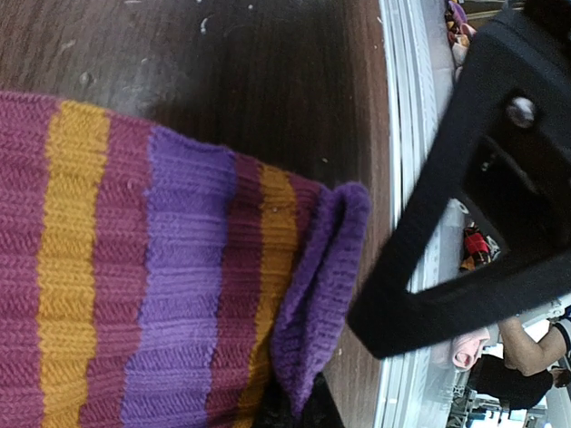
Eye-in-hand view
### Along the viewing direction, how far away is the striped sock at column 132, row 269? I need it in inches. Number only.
2.1

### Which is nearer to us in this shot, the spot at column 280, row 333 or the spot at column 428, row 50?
spot at column 280, row 333

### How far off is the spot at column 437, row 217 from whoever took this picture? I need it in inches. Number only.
2.3

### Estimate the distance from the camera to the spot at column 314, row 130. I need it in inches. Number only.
4.4

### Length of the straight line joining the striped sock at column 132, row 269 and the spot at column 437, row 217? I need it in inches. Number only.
2.5

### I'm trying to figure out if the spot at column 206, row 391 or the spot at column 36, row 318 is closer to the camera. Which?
spot at column 36, row 318

